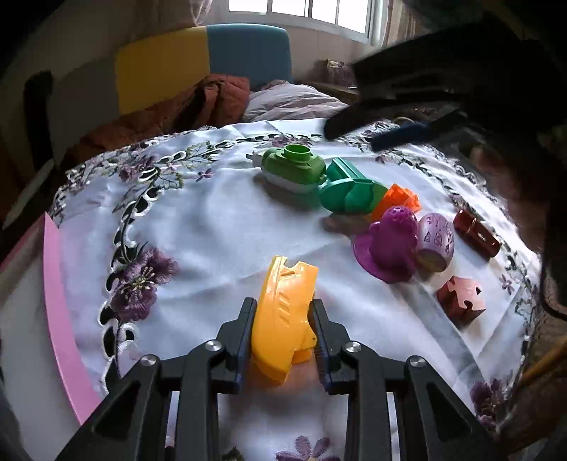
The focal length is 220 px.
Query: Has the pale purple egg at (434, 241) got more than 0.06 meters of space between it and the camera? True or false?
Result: True.
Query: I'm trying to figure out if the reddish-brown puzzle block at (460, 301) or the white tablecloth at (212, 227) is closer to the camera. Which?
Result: The reddish-brown puzzle block.
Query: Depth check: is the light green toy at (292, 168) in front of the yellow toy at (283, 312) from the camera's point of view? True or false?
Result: False.
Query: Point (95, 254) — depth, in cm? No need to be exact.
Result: Approx. 15 centimeters.
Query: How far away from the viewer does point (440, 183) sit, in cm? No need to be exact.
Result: Approx. 28 centimeters.
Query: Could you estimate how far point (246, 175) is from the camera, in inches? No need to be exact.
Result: Approx. 9 inches.
